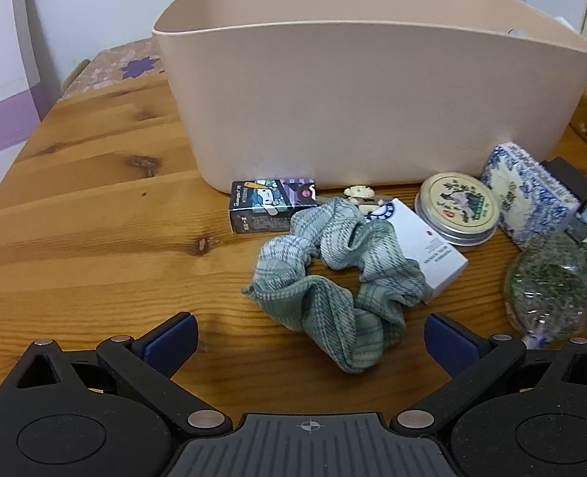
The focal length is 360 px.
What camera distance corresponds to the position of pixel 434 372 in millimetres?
155

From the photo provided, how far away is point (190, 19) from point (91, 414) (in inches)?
11.18

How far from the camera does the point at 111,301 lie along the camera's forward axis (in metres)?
0.19

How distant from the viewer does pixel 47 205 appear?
0.833ft

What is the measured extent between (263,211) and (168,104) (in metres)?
0.22

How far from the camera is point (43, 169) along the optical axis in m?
0.29

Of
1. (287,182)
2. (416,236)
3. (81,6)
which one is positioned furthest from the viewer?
(81,6)

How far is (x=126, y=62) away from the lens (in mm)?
458

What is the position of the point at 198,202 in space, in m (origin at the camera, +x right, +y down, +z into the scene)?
(-0.066, -0.025, 0.240)

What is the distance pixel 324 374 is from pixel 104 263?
0.509 feet

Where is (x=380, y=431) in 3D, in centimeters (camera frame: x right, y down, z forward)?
(1.6, 3.6, 5.8)

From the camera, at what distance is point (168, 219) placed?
0.23 meters

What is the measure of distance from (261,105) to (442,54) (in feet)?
0.31

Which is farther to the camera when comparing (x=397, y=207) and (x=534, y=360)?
(x=397, y=207)

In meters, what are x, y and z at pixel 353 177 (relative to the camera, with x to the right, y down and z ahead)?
(0.037, -0.038, 0.219)

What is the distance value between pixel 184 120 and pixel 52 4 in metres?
0.57

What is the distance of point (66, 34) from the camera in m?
0.48

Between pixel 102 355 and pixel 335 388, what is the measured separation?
0.356 feet

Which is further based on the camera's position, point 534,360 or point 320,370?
point 320,370

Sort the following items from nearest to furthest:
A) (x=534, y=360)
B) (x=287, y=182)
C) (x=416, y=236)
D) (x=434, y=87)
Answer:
(x=534, y=360) → (x=434, y=87) → (x=416, y=236) → (x=287, y=182)

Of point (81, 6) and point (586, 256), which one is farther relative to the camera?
point (81, 6)

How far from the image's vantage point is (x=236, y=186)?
0.21 m

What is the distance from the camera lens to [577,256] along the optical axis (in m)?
0.15
